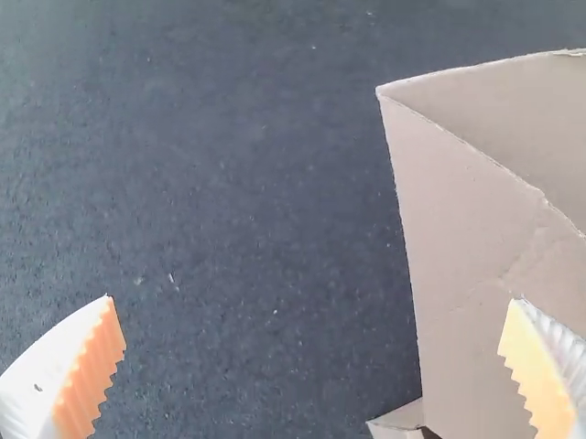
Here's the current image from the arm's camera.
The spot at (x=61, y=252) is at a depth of 0.273 meters.
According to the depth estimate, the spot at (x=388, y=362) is 0.269 meters from the camera.
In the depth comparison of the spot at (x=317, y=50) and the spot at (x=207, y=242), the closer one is the spot at (x=207, y=242).
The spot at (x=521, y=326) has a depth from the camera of 0.117 meters.
